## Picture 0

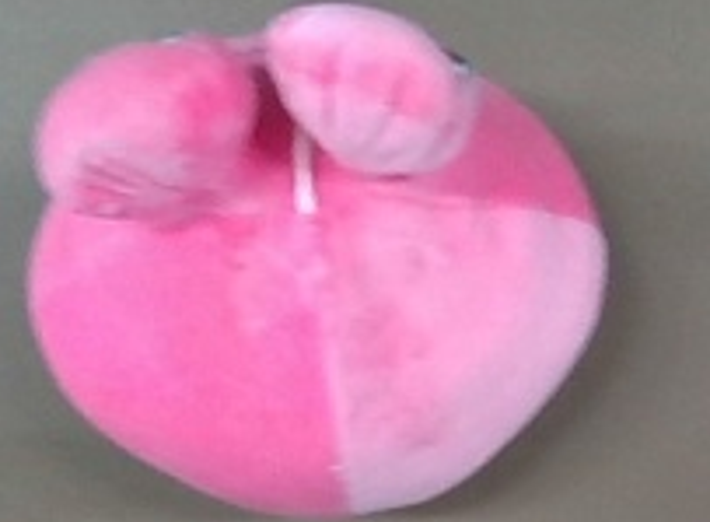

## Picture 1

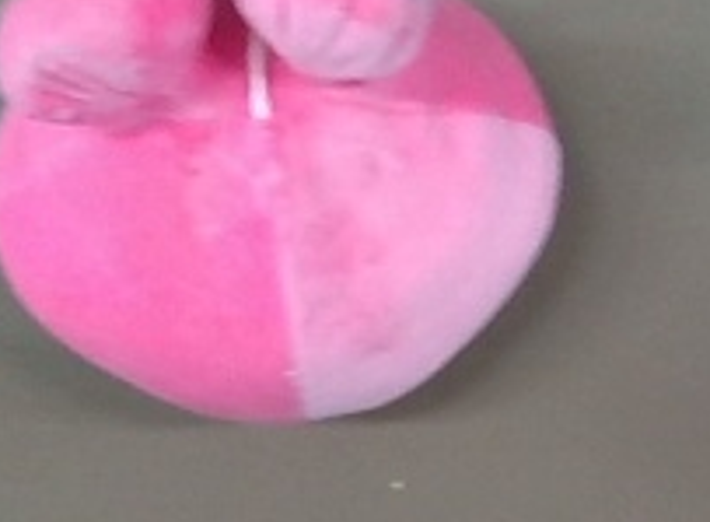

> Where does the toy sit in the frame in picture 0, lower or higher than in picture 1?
Lower.
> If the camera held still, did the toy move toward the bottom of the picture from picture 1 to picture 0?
Yes.
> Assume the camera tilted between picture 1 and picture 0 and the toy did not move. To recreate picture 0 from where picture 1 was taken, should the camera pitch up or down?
Up.
